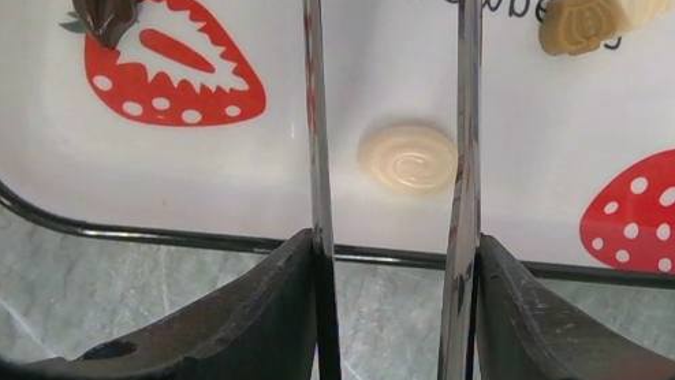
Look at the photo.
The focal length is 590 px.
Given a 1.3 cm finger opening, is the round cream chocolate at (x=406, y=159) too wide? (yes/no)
yes
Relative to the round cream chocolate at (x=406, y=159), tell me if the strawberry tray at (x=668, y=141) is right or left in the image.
right
